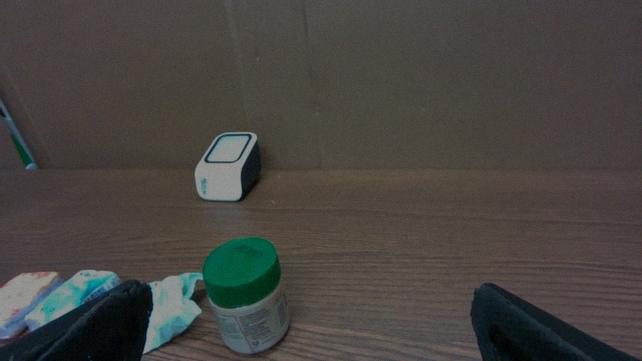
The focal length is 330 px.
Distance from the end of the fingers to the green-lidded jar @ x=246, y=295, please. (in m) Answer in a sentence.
Measured at the fingertips, my distance to the green-lidded jar @ x=246, y=295 is 0.18 meters.

